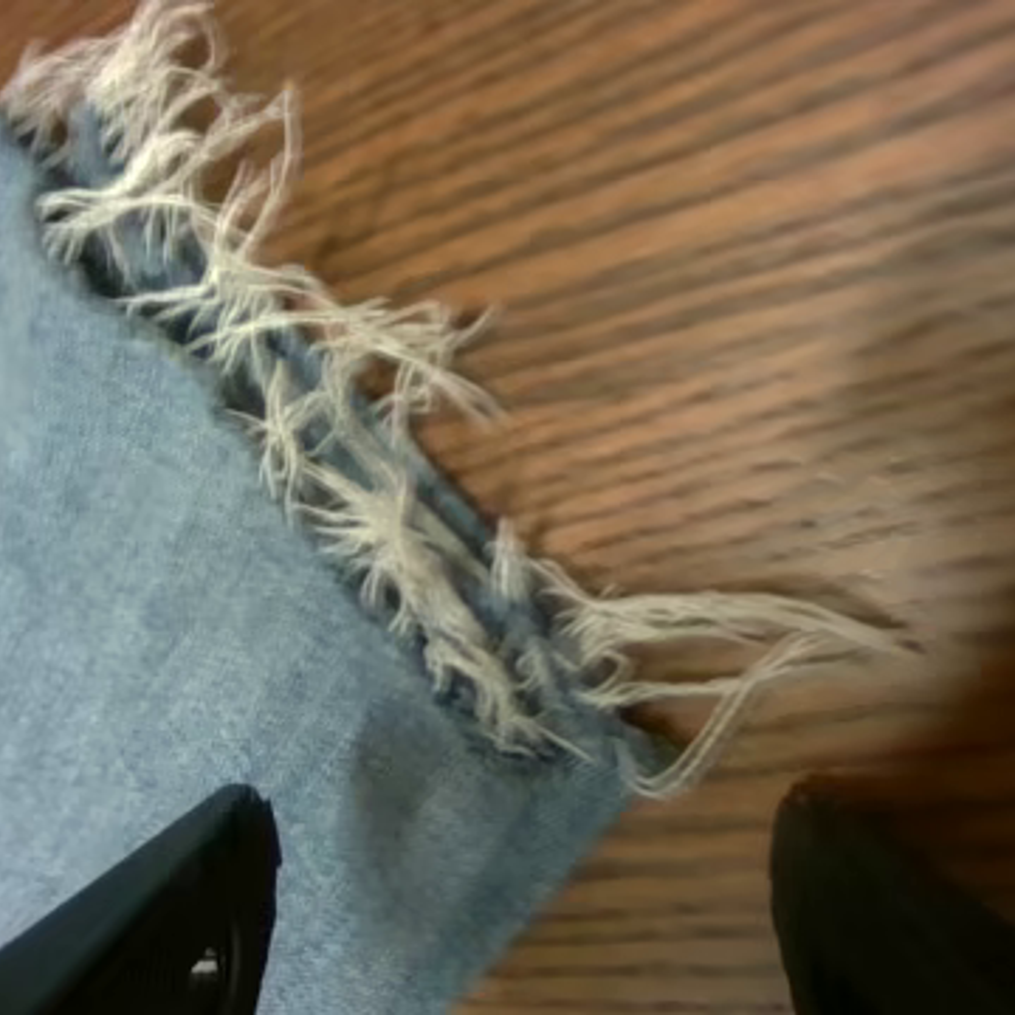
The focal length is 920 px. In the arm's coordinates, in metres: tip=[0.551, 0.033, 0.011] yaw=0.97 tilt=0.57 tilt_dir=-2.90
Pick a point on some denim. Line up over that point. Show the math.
Denim: pixel (38, 635)
Where the gripper would land: (579, 788)
Offset right in the image ≈ -0.095 m
Offset up in the image ≈ 0.009 m
Image right, in the arm's axes = (cos(yaw), sin(yaw)) = (cos(0.97), sin(0.97)) = (0.565, 0.825)
Image up, in the arm's axes = (-sin(yaw), cos(yaw)) = (-0.825, 0.565)
Move = offset right · image right + offset up · image up = -0.095 · (0.565, 0.825) + 0.009 · (-0.825, 0.565) = (-0.061, -0.073) m
Goal = tip + move = (0.551, 0.033) + (-0.061, -0.073) = (0.490, -0.040) m
Length of the move = √((-0.061)² + (-0.073)²) = 0.095 m
Lined up already (within 0.02 m)? 0.095 ≥ 0.02, so no
